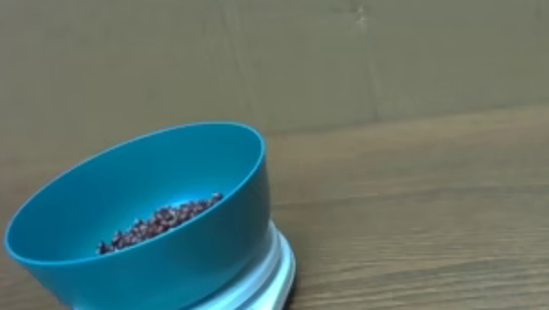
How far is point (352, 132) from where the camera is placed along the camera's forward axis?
0.639 metres

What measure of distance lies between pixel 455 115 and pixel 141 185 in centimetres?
32.5

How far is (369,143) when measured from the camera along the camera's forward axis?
23.72 inches

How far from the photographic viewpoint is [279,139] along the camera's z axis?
68.1 cm

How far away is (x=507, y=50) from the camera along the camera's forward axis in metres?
0.556

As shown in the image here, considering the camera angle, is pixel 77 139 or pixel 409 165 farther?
pixel 77 139

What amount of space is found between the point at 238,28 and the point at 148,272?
14.65 inches

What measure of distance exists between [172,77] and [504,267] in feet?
1.499

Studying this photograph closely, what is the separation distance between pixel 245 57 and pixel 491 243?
363 mm

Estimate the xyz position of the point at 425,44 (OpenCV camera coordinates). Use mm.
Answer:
(153, -111, 583)

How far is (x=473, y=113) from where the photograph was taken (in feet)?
1.954

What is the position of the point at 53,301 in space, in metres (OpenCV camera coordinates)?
(-0.173, 0.118, 0.504)

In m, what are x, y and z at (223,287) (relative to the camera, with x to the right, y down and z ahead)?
(-0.030, 0.082, 0.375)

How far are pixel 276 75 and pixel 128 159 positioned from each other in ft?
0.788

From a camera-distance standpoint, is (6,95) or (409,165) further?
(6,95)

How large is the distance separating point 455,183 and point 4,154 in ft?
2.053

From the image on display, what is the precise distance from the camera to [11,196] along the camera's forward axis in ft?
2.460

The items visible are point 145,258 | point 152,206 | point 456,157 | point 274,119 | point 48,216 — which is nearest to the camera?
point 145,258

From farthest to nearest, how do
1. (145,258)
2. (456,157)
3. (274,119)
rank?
1. (274,119)
2. (456,157)
3. (145,258)

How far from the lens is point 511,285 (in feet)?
1.156

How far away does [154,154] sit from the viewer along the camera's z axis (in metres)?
0.467

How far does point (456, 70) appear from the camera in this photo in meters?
0.583
